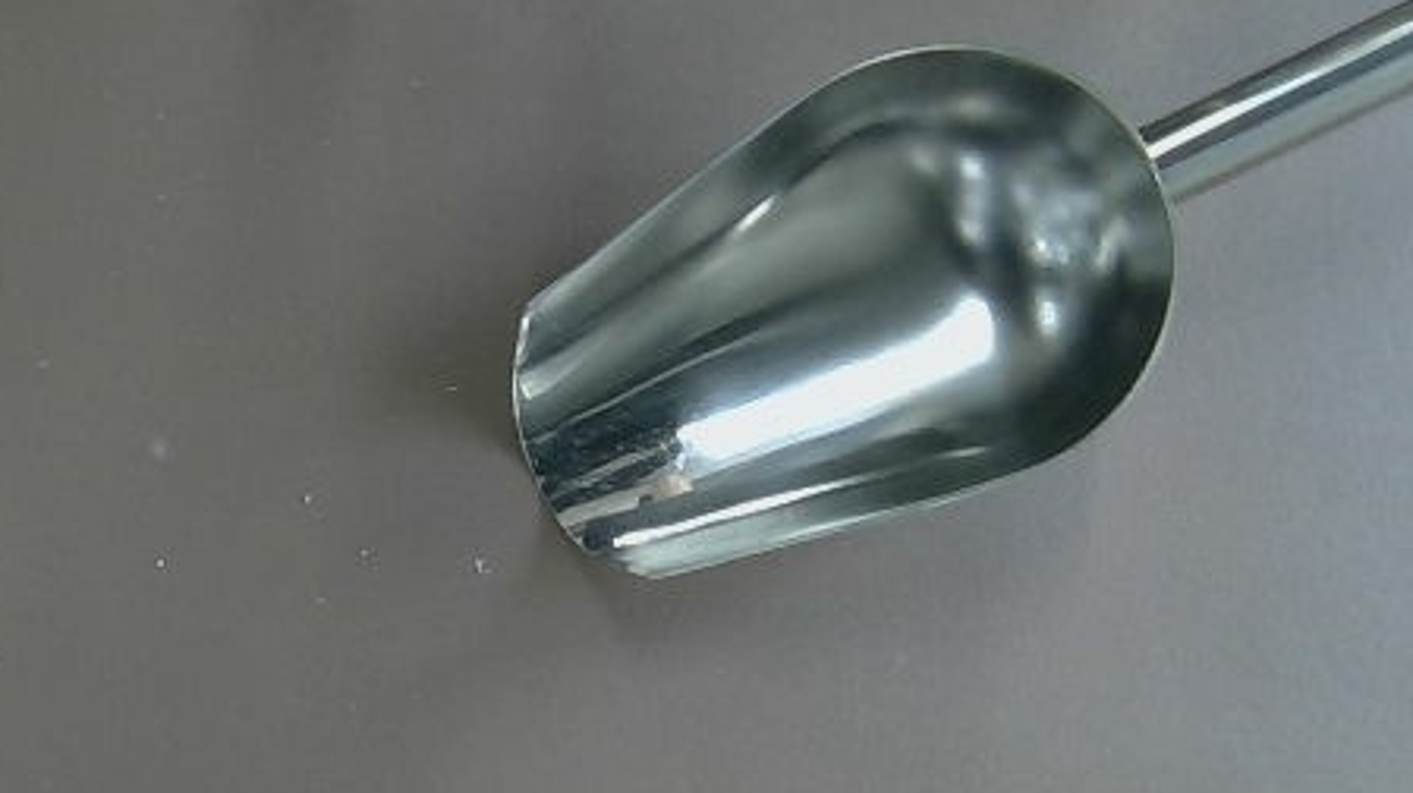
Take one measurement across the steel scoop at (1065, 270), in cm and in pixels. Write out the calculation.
Real size ≈ 8.1 cm
Edges: (985, 52), (1115, 406)
Apparent size = √((1115 − 985)² + (406 − 52)²) = 377 px
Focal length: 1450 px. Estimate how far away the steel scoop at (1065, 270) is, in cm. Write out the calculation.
Distance = focal length × real size ÷ apparent size = 1450 × 8.1 ÷ 377 = 31.2 cm
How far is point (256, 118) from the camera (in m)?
0.357
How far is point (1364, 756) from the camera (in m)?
0.338
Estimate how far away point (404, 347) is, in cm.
35.0
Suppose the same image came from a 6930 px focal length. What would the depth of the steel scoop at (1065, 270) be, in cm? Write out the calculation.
Distance = focal length × real size ÷ apparent size = 6930 × 8.1 ÷ 377 = 148.9 cm
